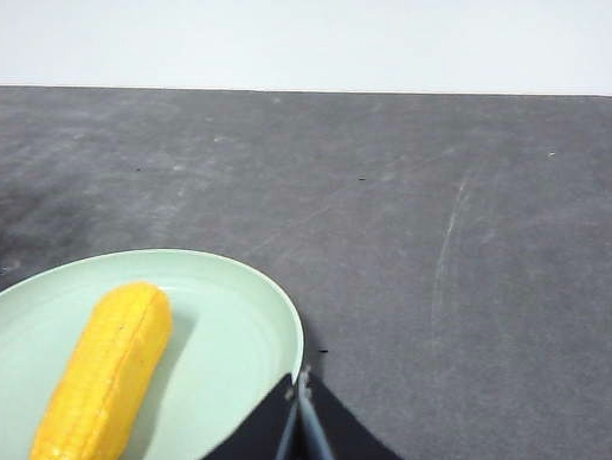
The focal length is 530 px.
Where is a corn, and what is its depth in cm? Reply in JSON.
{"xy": [104, 384], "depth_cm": 24.6}
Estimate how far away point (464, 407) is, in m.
0.280
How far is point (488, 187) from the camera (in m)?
0.488
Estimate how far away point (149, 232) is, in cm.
44.0
